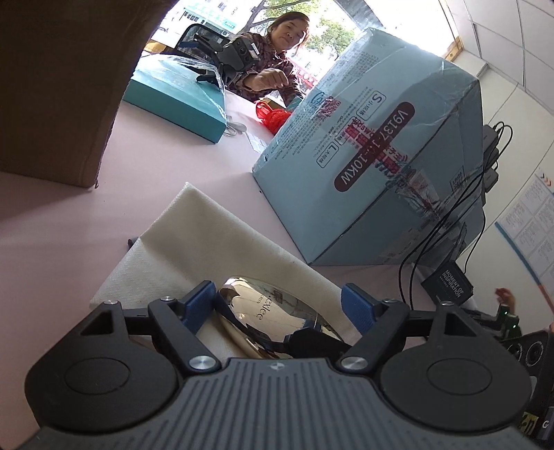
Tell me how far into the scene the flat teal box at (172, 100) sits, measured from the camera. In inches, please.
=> 12.3 inches
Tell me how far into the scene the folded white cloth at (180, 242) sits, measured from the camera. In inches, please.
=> 6.2 inches
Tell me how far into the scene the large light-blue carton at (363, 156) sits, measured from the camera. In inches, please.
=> 9.8 inches
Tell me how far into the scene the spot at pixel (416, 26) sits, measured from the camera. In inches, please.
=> 82.7 inches
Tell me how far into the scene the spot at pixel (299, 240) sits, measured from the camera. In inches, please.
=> 11.8 inches
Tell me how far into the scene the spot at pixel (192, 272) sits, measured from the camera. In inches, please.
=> 6.0 inches
